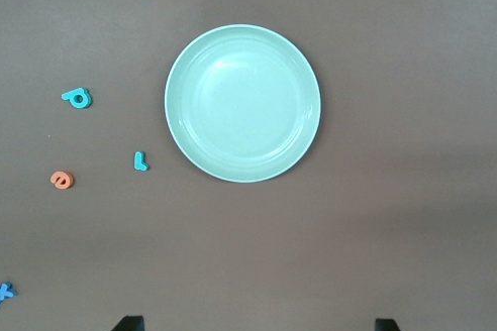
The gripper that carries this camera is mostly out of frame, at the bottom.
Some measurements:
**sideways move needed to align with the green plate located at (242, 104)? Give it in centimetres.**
Left by 4.7 cm.

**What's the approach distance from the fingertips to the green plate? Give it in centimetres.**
37.3 cm.

